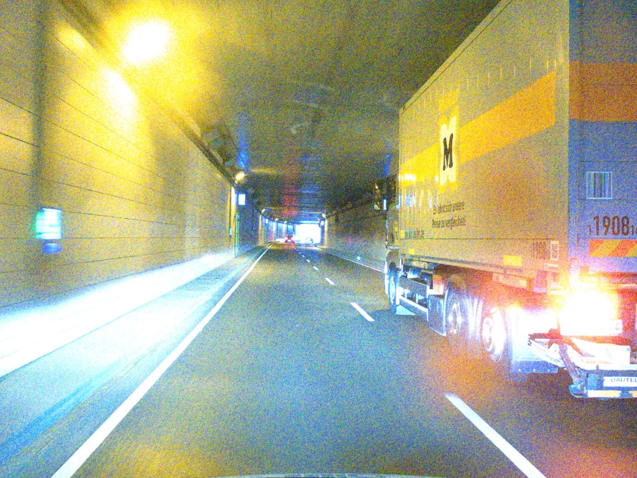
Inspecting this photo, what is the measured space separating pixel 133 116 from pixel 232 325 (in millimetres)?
3763

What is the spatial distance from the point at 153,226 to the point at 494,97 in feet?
24.4

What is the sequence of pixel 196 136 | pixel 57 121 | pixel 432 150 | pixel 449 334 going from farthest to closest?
pixel 196 136 > pixel 432 150 > pixel 449 334 > pixel 57 121

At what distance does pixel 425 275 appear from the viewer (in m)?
11.4

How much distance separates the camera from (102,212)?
8.91 metres

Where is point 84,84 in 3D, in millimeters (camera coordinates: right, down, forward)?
(-2917, -1838, 7954)

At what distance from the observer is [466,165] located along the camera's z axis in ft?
26.9

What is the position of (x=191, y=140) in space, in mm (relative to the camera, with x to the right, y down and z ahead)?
(-3429, -2522, 17247)

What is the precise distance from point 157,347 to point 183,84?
6.09 metres

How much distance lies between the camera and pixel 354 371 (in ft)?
25.0

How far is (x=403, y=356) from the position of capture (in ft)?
28.4

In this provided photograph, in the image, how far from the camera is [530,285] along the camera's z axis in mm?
6214

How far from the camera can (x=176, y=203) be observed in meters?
15.1

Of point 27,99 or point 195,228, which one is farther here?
point 195,228

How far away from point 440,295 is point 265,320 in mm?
3383

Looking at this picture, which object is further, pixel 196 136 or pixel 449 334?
pixel 196 136

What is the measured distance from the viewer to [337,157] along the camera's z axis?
26.3 m

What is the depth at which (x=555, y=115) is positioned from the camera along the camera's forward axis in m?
5.52

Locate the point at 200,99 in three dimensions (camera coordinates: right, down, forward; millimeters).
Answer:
(-2866, -3240, 15565)

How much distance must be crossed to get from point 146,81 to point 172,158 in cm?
346

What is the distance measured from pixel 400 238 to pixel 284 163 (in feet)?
55.5

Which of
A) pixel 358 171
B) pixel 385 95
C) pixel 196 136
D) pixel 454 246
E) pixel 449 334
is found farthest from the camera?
pixel 358 171

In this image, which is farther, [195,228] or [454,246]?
[195,228]
